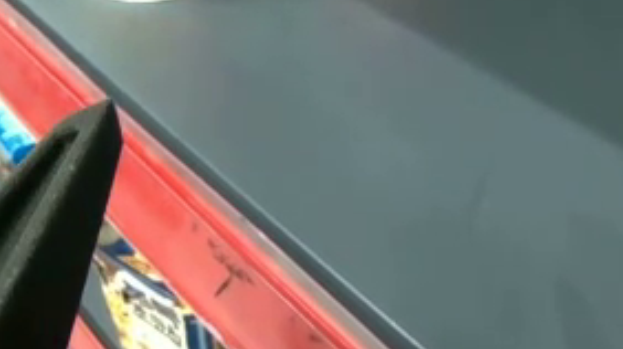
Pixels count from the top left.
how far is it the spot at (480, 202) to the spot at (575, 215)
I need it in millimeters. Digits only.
34

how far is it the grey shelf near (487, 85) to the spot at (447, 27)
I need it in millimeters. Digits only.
47

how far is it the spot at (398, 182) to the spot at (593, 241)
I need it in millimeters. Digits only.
72

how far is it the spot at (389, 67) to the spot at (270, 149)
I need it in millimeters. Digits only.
72

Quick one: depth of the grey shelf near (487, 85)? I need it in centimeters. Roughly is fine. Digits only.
31

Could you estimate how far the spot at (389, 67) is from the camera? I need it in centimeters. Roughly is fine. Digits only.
32

